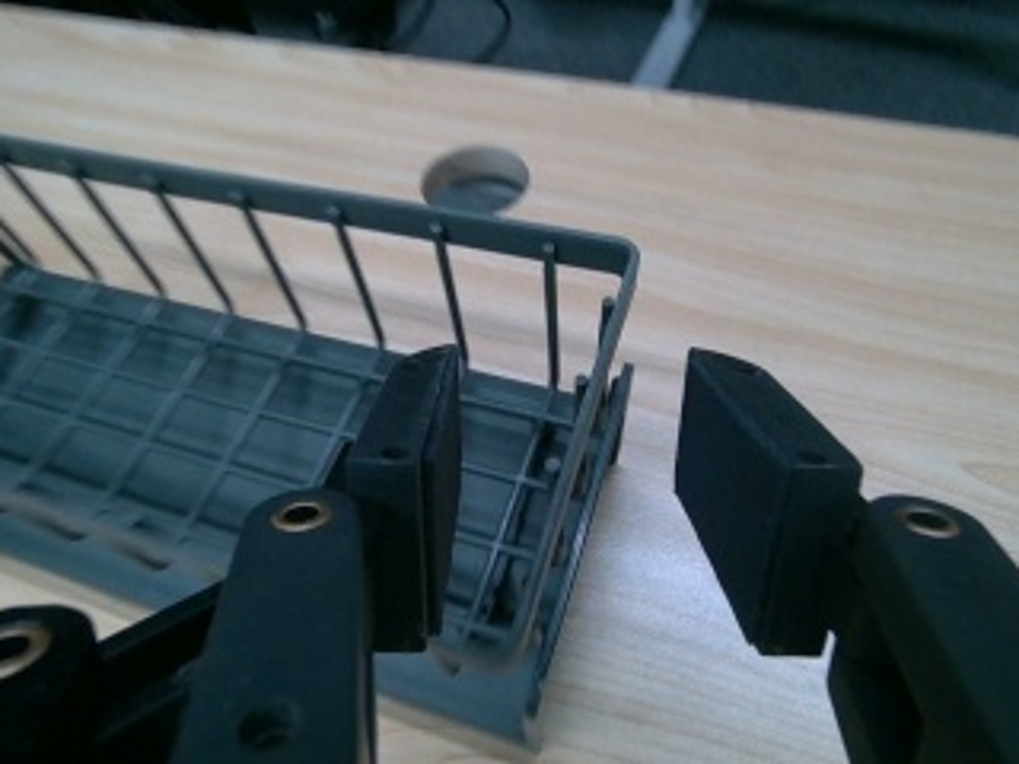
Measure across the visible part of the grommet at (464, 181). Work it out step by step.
Real size ≈ 4.9 cm
Opposite edges: (421, 181), (527, 181)
Apparent size = 527 - 421 = 106 px
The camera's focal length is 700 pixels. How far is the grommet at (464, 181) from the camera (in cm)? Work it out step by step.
Depth = focal length · real size / apparent size = 700 · 4.9 / 106 = 32.4 cm
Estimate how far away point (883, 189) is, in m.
0.295
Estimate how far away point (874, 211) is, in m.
0.288
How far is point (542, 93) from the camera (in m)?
0.349
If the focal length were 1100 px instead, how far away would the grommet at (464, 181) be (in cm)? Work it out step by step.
Depth = focal length · real size / apparent size = 1100 · 4.9 / 106 = 50.8 cm
